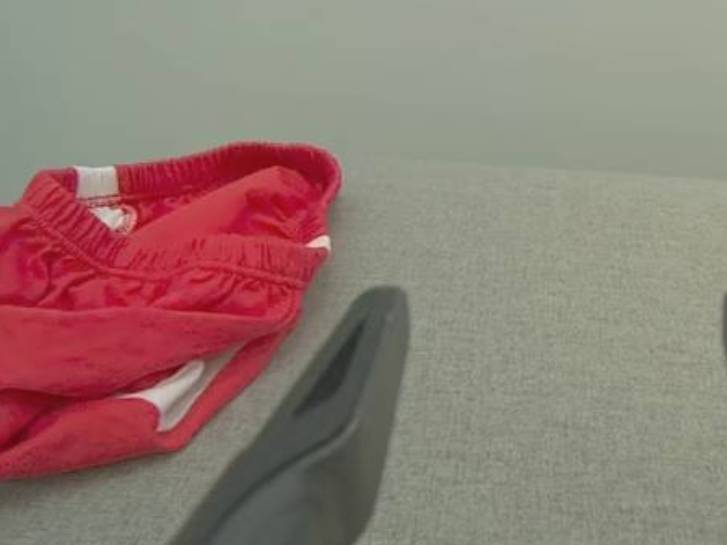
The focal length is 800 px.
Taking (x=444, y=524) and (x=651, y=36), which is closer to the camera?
(x=444, y=524)

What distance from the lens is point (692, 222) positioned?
413mm

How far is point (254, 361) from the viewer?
0.319 m

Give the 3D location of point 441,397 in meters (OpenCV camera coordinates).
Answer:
(0.030, 0.047, 0.300)

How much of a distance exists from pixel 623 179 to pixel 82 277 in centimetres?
30.4

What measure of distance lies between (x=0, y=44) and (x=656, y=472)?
2.627ft

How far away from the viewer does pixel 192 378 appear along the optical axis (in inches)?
11.91

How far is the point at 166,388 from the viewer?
0.964 feet

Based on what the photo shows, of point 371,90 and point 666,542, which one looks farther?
point 371,90

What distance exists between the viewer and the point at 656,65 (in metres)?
0.727

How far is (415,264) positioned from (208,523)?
31.5 centimetres

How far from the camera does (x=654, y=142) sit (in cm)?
76.5

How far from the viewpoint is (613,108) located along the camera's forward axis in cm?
75.7

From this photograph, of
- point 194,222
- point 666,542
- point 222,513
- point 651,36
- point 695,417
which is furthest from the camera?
point 651,36

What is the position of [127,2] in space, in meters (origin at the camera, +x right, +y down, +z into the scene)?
(-0.216, -0.255, 0.806)

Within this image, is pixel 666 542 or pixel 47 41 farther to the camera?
pixel 47 41

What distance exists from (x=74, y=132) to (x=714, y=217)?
0.686 metres

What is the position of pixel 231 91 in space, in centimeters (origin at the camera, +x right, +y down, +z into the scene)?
(-12.5, -17.9, 83.2)

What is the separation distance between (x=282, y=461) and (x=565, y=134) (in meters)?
0.750

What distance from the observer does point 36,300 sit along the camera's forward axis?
317 mm

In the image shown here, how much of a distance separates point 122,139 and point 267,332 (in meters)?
0.626

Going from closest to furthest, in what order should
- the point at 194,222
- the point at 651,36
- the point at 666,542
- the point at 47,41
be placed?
the point at 666,542
the point at 194,222
the point at 651,36
the point at 47,41

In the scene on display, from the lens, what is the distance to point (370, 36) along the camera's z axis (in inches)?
30.45
